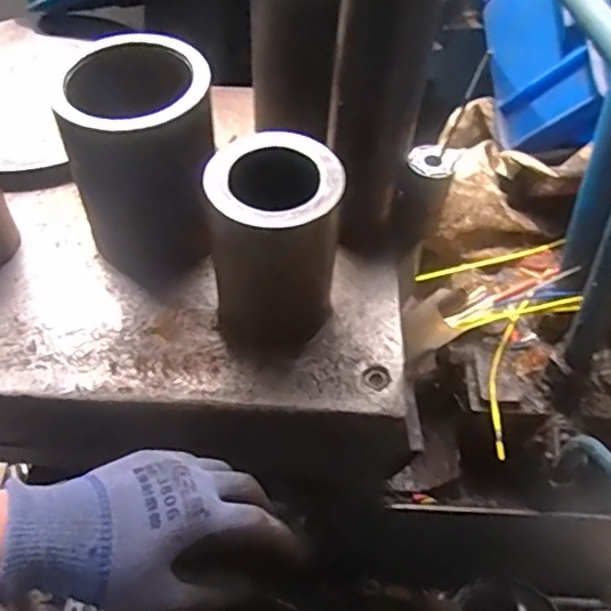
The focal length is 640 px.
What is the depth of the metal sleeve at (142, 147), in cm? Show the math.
Edge pixels: (135, 33), (152, 290)
Physical size ≈ 20.6 cm
Size in pixels = √((152 - 135)² + (290 - 33)²) = 258 px
Depth = focal length × physical size / size in pixels = 640 × 20.6 / 258 = 51.1 cm
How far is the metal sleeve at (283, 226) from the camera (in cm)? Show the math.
Edge pixels: (274, 131), (274, 348)
Physical size ≈ 15.5 cm
Size in pixels = 348 - 131 = 217 px
Depth = focal length × physical size / size in pixels = 640 × 15.5 / 217 = 45.7 cm
